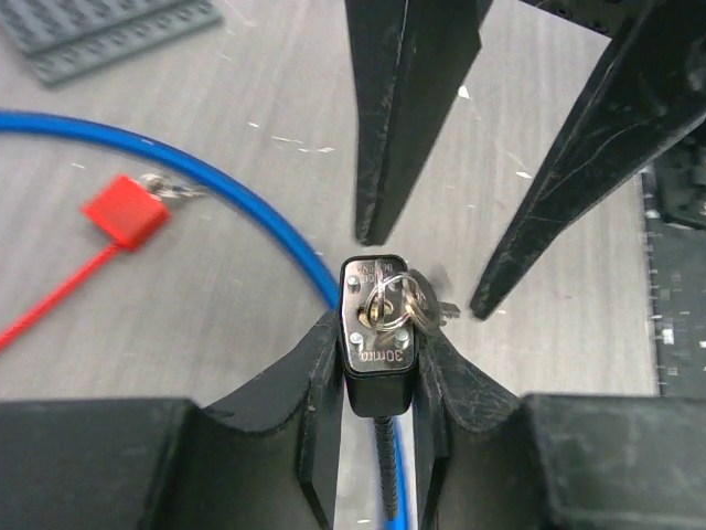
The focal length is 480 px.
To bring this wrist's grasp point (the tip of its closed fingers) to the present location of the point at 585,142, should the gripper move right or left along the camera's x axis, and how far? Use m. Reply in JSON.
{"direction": "right", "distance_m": 0.035}

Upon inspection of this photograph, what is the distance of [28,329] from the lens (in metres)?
0.25

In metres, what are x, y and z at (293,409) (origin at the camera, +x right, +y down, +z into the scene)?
(-0.009, 0.023, 0.077)

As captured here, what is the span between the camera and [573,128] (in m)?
0.08

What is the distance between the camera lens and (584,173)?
8.7 centimetres

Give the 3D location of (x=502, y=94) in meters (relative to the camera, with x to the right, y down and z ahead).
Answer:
(0.120, -0.137, 0.374)

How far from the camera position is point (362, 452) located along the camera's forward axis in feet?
0.82

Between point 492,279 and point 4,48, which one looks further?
point 4,48

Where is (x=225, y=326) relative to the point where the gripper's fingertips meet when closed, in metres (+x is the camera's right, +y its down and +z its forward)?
(-0.076, 0.015, 0.119)

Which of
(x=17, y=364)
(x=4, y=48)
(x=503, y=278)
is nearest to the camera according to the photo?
(x=503, y=278)

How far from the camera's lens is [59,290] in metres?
0.26

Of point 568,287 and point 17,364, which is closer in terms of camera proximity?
point 17,364

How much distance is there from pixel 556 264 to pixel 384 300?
0.24 meters

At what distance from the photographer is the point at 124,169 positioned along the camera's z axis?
0.979ft

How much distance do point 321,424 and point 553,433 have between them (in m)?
0.07

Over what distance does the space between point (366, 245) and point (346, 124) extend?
0.747 ft

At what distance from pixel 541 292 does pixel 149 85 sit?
0.29 metres

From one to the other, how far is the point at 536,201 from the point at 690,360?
11.29 inches

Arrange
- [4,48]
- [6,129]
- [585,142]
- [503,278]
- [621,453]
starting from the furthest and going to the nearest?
1. [4,48]
2. [6,129]
3. [503,278]
4. [585,142]
5. [621,453]

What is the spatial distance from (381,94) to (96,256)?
0.732ft

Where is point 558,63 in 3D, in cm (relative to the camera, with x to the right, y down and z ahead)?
(17.8, -17.4, 40.0)

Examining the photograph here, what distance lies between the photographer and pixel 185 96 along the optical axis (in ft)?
1.07

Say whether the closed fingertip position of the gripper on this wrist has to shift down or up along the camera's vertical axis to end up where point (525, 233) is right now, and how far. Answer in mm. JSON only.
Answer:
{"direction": "up", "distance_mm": 25}

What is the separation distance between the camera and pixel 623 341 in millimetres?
299

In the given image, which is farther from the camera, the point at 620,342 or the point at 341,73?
the point at 341,73

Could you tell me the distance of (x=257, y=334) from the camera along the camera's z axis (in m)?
0.27

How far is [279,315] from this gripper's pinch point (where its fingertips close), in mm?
135
